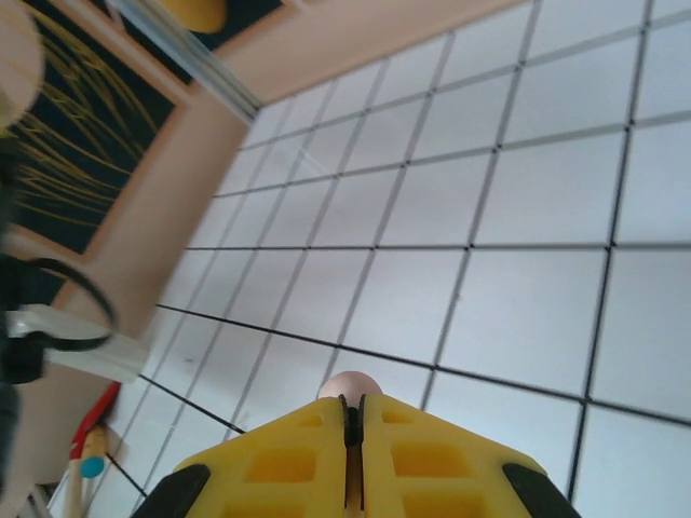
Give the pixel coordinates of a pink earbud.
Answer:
(349, 384)

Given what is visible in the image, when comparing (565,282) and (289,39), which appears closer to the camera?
(565,282)

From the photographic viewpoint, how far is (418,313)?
0.341m

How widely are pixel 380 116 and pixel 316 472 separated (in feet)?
1.656

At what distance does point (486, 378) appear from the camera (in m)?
0.281

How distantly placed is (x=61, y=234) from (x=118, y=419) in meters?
0.291

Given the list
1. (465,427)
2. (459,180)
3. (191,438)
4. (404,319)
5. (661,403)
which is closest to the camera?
(661,403)

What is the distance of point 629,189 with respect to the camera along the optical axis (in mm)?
281

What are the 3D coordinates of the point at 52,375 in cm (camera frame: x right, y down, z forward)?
(-43.3, 16.5, 62.4)

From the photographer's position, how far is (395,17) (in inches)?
22.12

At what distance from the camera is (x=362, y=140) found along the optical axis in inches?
20.38

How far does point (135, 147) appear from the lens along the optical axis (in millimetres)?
709

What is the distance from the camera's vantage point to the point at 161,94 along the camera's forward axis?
0.737m

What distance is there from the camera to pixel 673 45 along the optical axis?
0.312 meters

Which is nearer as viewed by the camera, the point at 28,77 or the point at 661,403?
the point at 661,403

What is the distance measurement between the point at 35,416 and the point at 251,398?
1.362 feet

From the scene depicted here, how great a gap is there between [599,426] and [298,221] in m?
0.377

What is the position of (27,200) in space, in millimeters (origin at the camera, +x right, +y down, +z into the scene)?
(-458, -91, 608)
